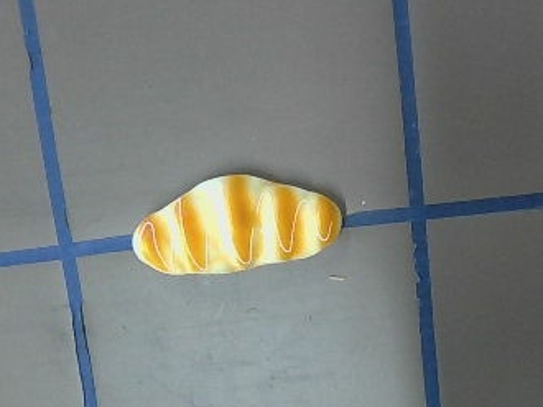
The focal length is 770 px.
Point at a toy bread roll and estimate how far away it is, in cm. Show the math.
Pixel: (237, 223)
Opposite edges: (134, 242), (334, 203)
Size in pixels = √((334 - 134)² + (242 - 203)²) = 204 px
Real size ≈ 13.1 cm
Depth = focal length · real size / size in pixels = 770 · 13.1 / 204 = 49.4 cm
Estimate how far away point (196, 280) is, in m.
0.528
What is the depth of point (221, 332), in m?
0.534
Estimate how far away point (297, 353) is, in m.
0.534
